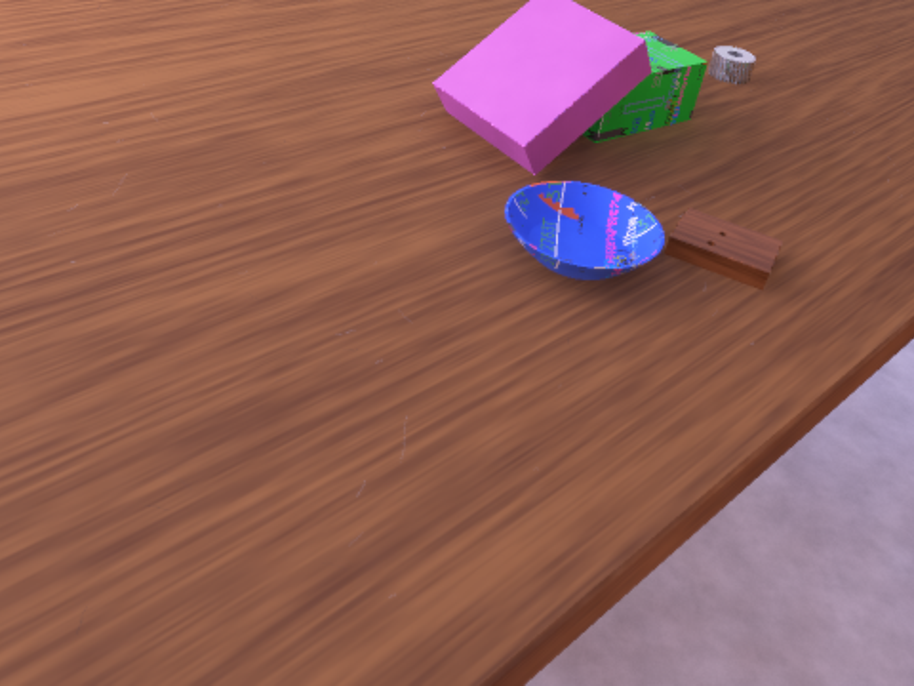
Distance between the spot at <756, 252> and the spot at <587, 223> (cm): 10
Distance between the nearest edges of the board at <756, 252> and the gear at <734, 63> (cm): 26
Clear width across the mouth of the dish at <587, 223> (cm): 9
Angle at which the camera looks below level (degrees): 39
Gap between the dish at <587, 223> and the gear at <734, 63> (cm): 28
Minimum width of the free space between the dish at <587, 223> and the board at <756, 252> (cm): 1
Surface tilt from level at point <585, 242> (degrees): 0
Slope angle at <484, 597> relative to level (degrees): 0
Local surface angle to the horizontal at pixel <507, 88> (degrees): 32
